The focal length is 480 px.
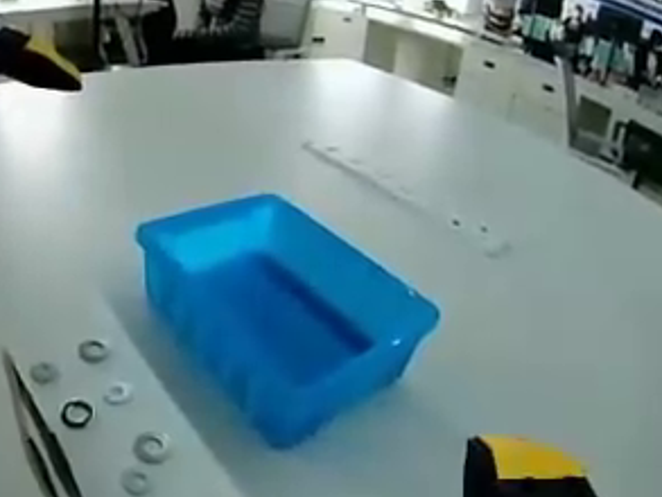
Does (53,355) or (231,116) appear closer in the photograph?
(53,355)

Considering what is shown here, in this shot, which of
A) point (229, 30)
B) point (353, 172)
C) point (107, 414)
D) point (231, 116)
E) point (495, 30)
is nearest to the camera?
point (107, 414)

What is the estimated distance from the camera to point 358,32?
3.161m

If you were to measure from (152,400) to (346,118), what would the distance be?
614mm

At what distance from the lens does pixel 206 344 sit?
261 mm

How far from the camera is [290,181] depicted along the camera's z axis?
515 mm

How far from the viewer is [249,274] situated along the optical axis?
35.7 centimetres

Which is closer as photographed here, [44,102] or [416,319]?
[416,319]

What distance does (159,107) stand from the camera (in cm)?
65.5

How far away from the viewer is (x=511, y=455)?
10.0 centimetres

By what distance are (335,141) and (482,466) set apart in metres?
0.585

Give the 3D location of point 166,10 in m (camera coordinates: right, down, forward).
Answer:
(-0.828, -1.292, 2.230)

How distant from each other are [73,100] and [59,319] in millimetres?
500

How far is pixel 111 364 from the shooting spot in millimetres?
254

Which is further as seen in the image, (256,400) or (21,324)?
(21,324)

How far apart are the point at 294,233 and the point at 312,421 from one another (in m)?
0.157

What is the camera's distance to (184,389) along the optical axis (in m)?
0.255

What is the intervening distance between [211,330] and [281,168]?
12.63 inches

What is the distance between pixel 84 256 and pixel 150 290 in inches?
3.00

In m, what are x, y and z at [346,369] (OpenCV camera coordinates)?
(0.009, 0.058, 0.228)

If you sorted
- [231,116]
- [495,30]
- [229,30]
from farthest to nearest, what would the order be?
[495,30] → [229,30] → [231,116]

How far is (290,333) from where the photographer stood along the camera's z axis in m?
0.315

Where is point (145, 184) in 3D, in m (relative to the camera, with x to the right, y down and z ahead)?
(-0.183, -0.065, 0.447)
